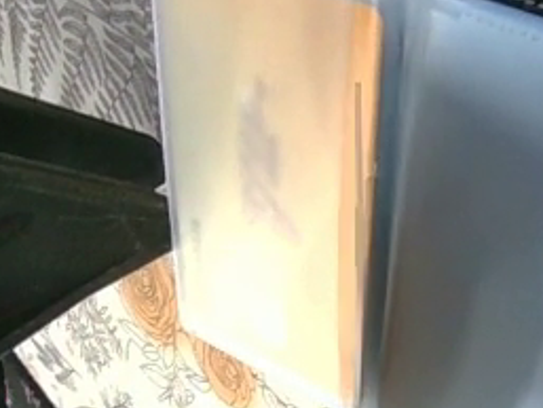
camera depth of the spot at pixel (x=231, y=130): 19.4 centimetres.
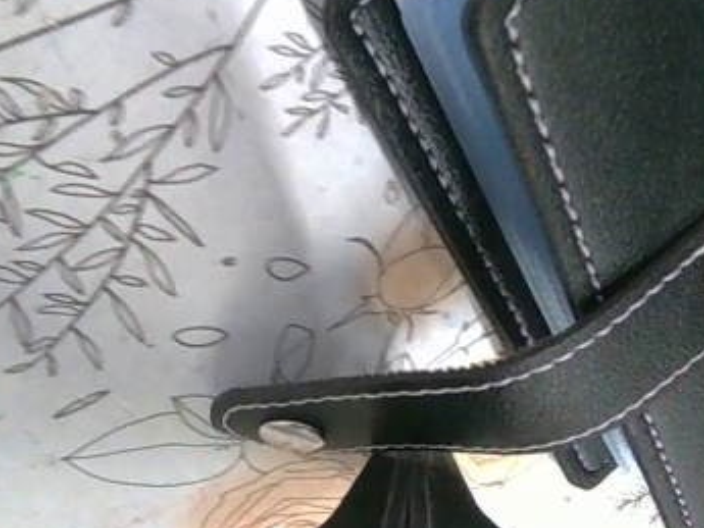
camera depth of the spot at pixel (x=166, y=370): 12.7 centimetres.
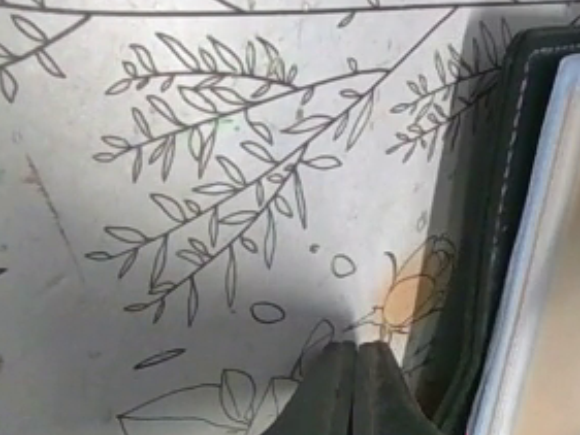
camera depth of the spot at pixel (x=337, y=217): 13.7 centimetres.
